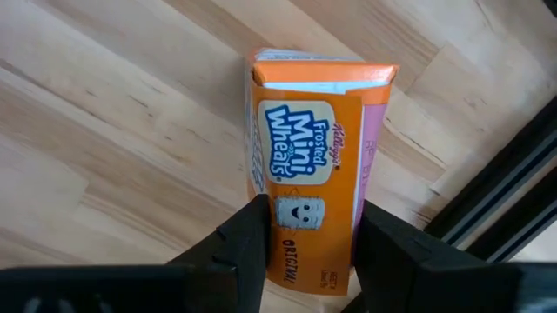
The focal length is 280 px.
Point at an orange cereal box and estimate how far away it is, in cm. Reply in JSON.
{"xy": [318, 95], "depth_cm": 7.3}
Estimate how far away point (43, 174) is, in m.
0.205
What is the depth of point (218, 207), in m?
0.229
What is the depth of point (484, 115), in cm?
22.0
